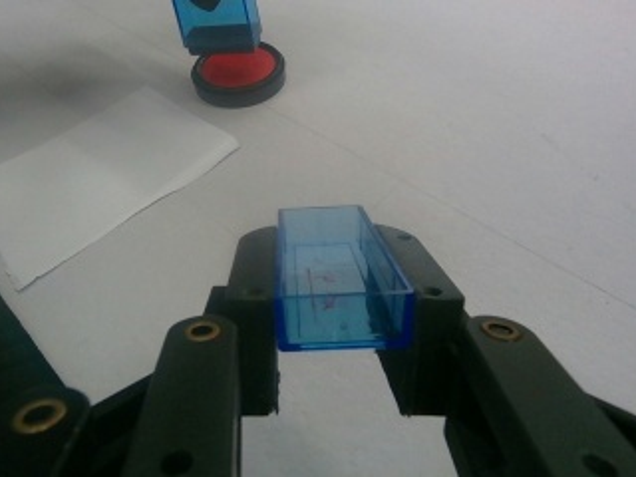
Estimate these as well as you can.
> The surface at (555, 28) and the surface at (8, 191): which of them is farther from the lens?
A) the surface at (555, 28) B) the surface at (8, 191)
A)
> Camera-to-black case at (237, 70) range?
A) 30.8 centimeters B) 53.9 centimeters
A)
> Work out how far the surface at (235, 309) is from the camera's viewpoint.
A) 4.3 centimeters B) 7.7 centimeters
B)
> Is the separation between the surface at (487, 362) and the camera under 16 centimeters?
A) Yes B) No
A)
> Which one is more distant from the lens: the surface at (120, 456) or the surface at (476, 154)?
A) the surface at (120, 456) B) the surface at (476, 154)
B)
